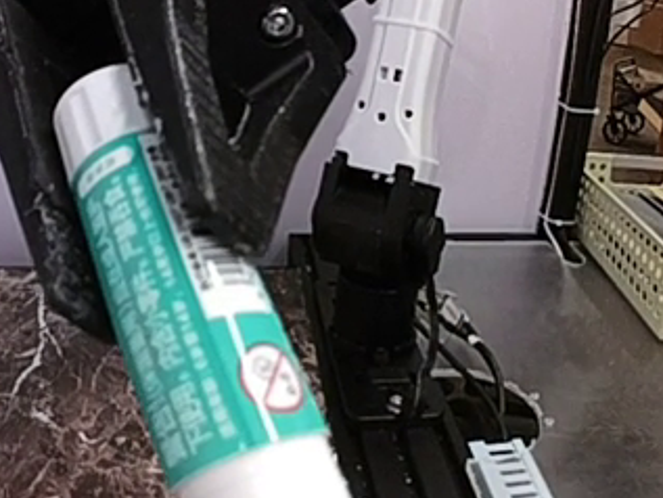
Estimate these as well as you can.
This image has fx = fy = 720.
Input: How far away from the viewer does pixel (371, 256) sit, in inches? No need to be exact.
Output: 19 inches.
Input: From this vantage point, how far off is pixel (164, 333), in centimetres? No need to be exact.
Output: 9 centimetres.
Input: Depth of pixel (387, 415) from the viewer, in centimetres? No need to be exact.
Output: 47 centimetres.
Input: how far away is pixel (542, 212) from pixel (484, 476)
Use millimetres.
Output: 412 millimetres.
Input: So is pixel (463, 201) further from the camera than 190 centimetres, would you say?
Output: No.
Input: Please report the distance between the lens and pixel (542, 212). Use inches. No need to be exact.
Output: 31 inches.
